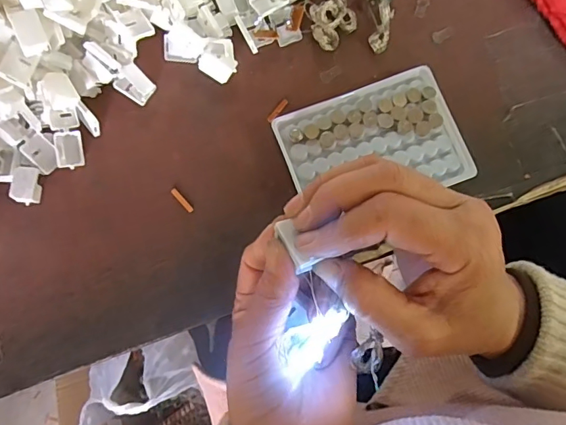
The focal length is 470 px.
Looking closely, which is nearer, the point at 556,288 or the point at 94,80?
the point at 556,288

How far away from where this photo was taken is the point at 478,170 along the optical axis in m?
0.34

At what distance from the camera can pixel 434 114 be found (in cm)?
34.9

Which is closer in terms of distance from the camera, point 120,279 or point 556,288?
point 556,288

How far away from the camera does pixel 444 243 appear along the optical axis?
0.20 m

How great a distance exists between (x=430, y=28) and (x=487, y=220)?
22.1 centimetres

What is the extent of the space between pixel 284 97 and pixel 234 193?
8.5cm

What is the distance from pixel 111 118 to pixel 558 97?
349 millimetres

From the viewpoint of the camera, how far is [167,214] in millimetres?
349

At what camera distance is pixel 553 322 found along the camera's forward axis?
239 mm

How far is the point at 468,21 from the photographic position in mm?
372

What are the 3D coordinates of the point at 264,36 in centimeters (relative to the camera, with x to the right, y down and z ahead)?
(-1.4, -13.7, 36.3)

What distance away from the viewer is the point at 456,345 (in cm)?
22.0

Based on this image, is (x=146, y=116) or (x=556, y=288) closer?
(x=556, y=288)

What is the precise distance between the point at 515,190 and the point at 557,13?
0.15 metres

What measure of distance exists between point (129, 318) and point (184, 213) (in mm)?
84

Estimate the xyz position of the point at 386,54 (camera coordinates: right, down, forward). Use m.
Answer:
(0.083, -0.126, 0.370)

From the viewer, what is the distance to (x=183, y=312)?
34.0 cm

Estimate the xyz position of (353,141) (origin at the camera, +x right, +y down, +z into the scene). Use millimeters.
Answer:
(54, -54, 354)

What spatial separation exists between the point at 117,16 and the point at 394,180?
0.824 feet

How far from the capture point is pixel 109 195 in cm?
35.0
